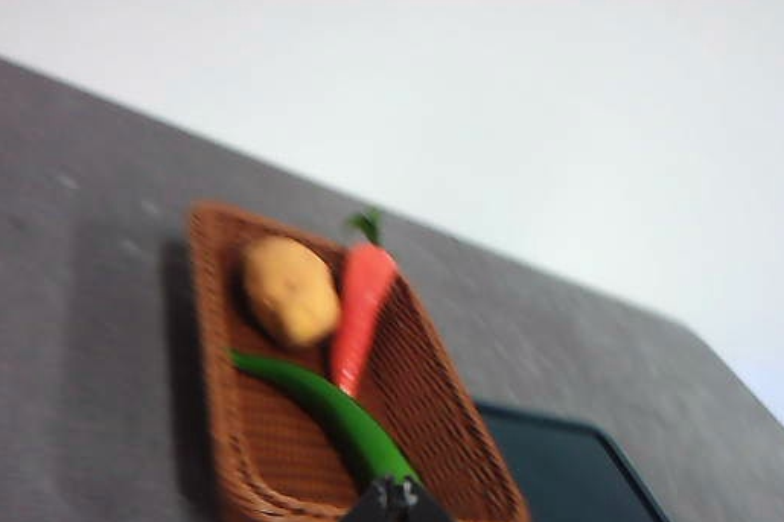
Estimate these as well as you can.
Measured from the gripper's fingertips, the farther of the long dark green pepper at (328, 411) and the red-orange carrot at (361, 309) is the red-orange carrot.
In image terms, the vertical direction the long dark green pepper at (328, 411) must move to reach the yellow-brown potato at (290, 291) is up.
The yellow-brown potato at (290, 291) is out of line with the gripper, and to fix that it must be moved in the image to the right.
